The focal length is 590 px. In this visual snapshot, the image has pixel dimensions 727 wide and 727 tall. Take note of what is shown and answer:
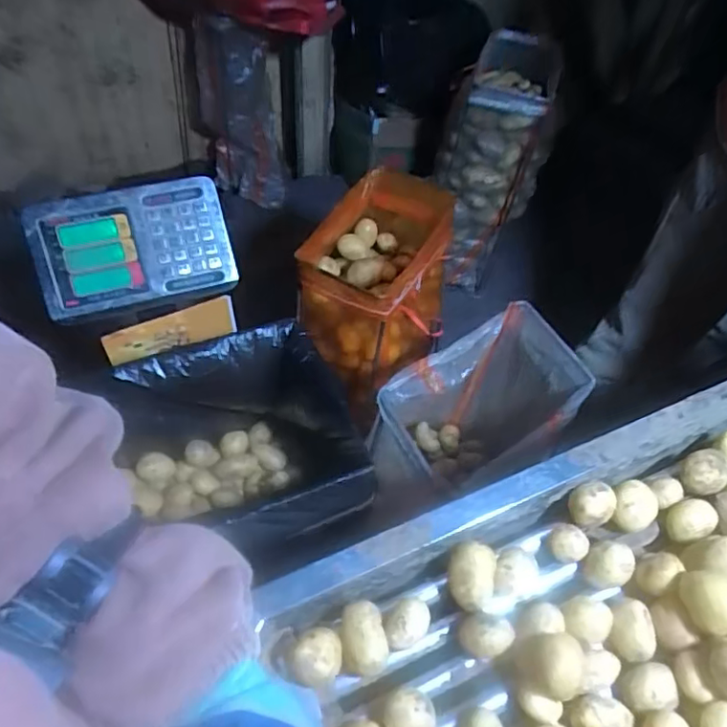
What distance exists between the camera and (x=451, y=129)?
1424mm

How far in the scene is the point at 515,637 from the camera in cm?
47.1

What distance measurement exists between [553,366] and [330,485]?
38.5 centimetres

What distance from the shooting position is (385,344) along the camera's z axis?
1.048m

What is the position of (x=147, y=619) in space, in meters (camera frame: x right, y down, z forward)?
(-0.118, 0.140, 0.324)

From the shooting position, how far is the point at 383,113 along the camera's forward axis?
176.2cm

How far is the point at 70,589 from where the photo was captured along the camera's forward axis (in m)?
0.321

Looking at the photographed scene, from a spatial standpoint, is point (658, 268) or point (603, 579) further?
point (658, 268)

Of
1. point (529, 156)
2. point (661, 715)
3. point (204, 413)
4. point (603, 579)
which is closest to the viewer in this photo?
point (661, 715)

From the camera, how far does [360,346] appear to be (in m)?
1.063

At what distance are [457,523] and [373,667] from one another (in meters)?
0.128

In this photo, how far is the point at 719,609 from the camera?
0.431 metres

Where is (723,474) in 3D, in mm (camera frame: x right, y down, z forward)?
(326, 101, 537)

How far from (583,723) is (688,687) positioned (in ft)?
0.268

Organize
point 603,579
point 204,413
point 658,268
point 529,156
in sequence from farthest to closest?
point 529,156 > point 658,268 > point 204,413 > point 603,579

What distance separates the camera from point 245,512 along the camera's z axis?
0.610 m

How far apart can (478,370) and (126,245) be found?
0.573m

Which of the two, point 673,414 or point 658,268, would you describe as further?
point 658,268

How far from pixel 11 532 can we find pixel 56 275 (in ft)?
1.999

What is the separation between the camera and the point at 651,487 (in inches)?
21.44

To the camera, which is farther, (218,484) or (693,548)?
(218,484)

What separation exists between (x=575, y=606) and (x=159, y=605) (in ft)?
1.066

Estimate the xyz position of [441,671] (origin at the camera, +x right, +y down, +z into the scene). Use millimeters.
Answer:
(62, 246, 475)
